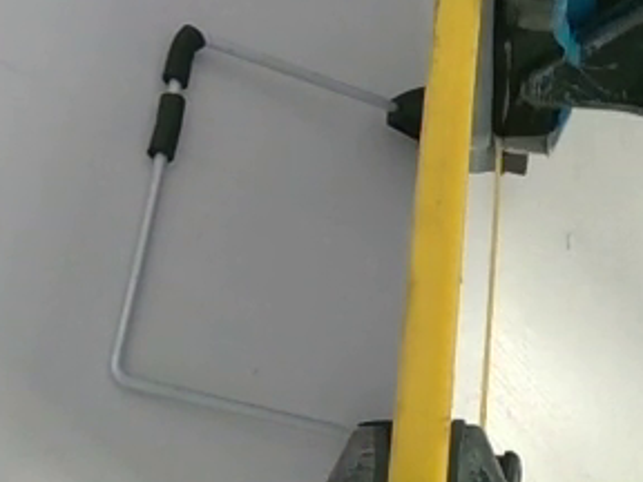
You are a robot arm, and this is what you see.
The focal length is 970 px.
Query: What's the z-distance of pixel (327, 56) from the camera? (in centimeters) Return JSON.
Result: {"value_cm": 44.6}
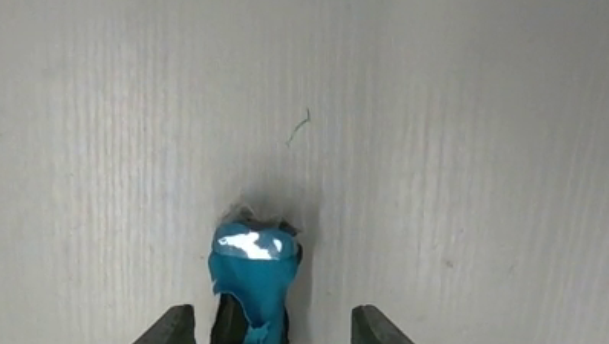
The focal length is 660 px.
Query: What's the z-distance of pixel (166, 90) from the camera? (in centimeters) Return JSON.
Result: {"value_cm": 26.9}
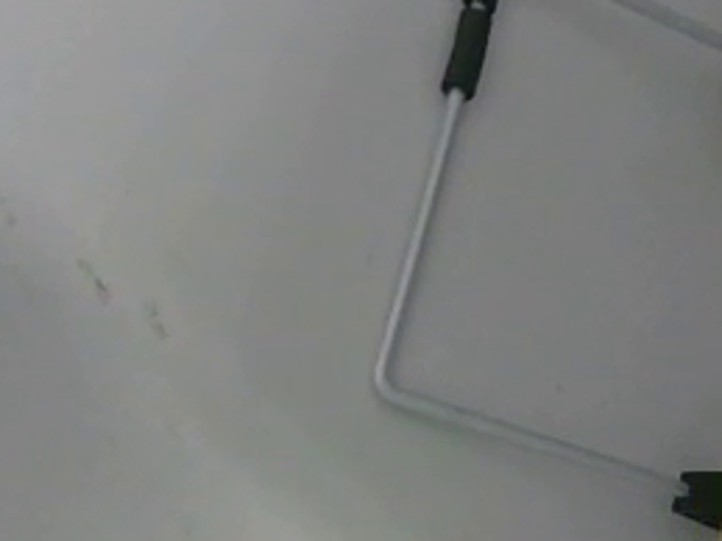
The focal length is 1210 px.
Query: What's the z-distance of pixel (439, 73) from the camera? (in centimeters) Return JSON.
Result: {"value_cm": 37.3}
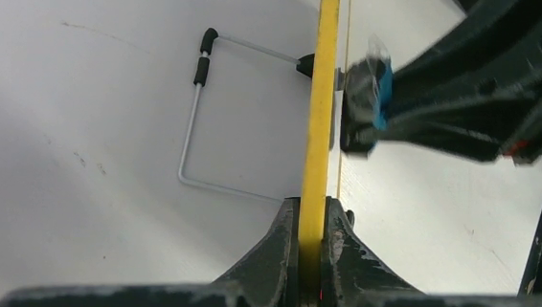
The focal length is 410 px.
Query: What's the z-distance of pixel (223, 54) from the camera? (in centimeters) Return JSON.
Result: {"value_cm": 40.4}
